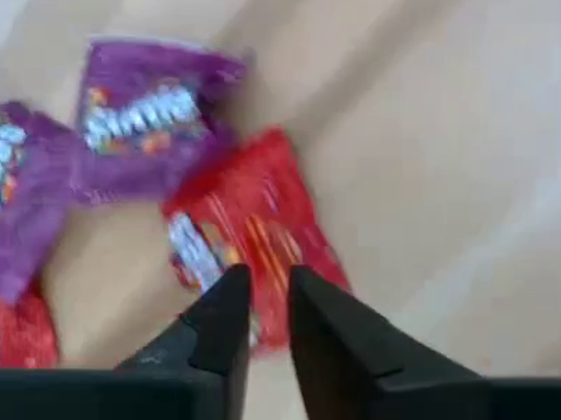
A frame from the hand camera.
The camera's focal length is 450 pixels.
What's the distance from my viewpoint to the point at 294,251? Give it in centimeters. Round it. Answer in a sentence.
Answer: Measured from the camera, the point at 294,251 is 18 centimeters away.
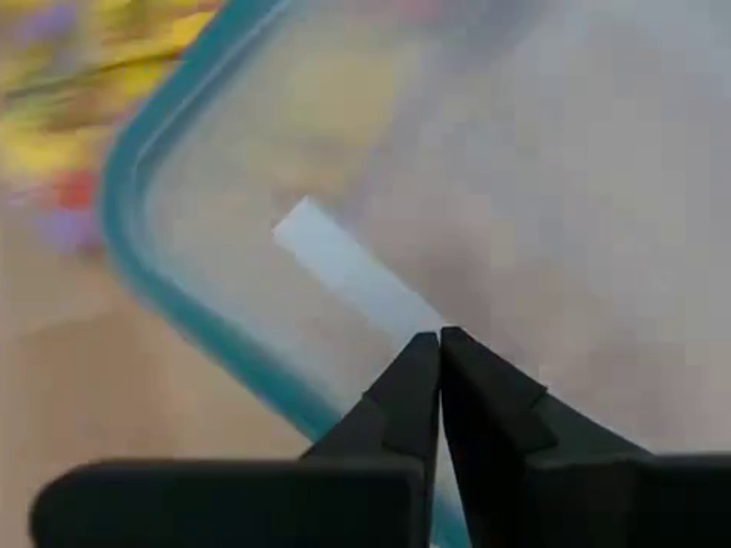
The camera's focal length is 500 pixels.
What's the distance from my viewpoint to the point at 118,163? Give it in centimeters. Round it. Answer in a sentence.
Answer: Measured from the camera, the point at 118,163 is 16 centimeters away.
